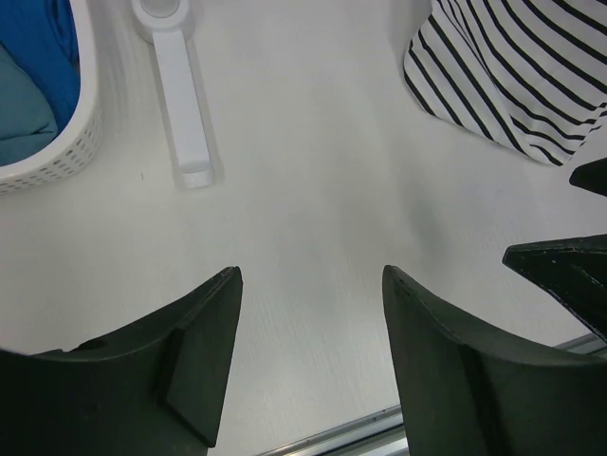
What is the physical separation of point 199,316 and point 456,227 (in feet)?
1.143

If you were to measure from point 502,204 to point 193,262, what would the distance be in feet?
1.080

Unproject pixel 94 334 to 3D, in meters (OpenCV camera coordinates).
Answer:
(-0.190, 0.094, 0.325)

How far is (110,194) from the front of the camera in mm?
347

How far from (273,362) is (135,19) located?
357mm

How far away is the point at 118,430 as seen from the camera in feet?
0.202

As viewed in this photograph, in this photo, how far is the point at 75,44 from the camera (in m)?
0.326

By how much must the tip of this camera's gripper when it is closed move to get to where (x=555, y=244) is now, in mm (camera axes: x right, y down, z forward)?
(118, -11, 27)

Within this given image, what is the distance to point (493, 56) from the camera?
41.1 centimetres

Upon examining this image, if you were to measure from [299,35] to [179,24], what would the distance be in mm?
124

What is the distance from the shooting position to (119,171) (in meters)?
0.351

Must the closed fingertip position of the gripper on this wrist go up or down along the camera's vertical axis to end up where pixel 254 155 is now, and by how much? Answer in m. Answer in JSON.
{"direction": "up", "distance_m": 0.093}

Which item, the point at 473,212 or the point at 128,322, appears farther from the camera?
the point at 473,212

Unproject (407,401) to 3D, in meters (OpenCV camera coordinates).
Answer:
(0.030, 0.052, 0.111)

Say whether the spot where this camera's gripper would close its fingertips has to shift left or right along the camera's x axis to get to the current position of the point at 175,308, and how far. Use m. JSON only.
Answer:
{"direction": "left", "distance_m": 0.037}

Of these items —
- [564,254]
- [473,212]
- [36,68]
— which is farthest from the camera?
[473,212]

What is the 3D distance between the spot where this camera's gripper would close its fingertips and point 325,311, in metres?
0.217

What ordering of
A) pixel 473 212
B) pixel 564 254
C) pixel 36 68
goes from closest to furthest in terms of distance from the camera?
pixel 564 254
pixel 36 68
pixel 473 212

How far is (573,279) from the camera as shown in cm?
17.4

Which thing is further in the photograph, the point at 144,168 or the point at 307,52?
the point at 307,52

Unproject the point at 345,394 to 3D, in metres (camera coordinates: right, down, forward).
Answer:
(0.035, 0.156, 0.347)

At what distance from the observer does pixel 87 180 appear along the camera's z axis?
346 millimetres

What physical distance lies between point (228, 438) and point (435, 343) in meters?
0.308

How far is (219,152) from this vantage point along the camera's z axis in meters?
0.369

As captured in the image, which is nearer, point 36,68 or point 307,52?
point 36,68

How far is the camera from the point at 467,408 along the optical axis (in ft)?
0.222

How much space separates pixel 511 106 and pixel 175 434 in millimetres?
451
